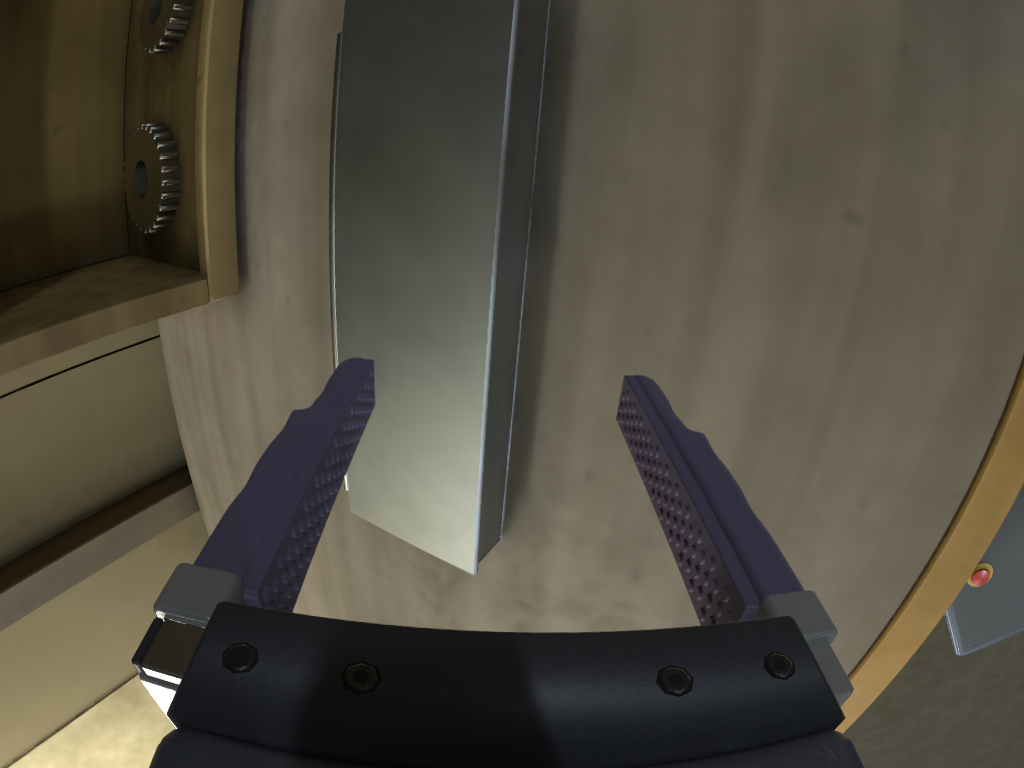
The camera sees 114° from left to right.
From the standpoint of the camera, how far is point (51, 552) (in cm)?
42.9

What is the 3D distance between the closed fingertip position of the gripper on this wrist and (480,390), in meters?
0.08

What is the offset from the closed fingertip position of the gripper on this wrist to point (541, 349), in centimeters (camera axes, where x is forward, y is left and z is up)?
(10.3, -2.0, 2.0)

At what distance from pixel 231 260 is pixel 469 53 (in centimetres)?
26.7

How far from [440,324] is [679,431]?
144mm

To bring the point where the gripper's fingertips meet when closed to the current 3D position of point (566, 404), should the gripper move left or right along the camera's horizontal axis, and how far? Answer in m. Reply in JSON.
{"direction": "right", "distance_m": 0.034}

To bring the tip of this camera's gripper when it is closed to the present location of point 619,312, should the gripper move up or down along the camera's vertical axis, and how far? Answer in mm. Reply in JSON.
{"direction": "up", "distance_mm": 36}

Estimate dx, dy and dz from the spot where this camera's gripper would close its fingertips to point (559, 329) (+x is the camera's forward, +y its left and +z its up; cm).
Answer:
(9.4, -2.9, 3.0)

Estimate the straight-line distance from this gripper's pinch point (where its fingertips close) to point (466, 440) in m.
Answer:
0.10

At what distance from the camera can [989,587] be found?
1.705ft

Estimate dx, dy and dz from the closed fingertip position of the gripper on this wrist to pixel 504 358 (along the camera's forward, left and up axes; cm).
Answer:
(9.4, -0.1, 1.5)

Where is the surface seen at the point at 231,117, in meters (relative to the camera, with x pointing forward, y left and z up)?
(0.313, 0.211, 0.200)

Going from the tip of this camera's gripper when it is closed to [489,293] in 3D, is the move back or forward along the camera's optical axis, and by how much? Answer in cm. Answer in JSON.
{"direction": "forward", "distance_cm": 5.8}

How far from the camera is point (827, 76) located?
0.522 feet

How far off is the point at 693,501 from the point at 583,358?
16.1cm

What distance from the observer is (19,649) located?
0.40 metres

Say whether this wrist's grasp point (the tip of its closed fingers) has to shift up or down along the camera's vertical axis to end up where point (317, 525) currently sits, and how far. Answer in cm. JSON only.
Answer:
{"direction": "down", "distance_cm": 2.9}

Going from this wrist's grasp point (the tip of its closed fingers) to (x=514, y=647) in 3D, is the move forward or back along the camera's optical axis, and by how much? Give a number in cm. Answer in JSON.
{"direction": "back", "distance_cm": 11.1}

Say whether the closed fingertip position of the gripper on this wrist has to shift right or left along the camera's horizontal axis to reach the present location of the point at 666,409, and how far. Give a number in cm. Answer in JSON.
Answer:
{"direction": "right", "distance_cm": 4.9}

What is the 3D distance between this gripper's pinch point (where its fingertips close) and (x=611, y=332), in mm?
100
